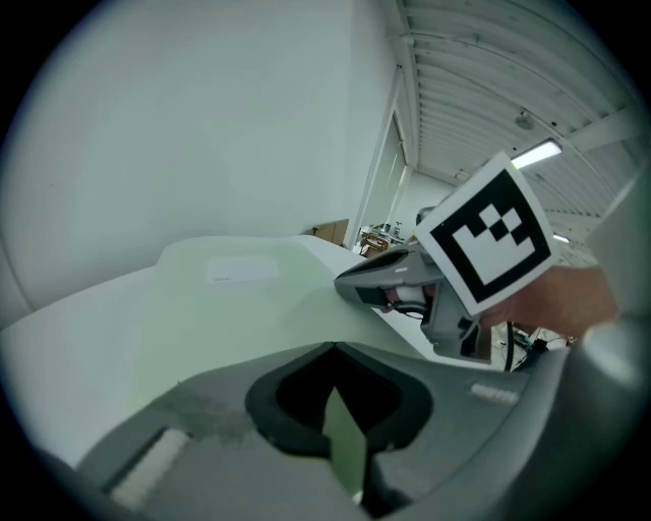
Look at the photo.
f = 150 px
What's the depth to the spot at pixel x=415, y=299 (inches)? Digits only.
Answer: 4.7
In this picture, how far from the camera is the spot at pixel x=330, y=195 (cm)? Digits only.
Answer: 89.4
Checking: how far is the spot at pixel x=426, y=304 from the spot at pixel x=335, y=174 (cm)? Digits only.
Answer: 91.9
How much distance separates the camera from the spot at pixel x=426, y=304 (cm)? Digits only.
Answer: 11.6
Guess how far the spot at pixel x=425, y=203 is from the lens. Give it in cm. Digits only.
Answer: 367.0
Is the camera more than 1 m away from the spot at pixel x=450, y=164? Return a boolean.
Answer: true
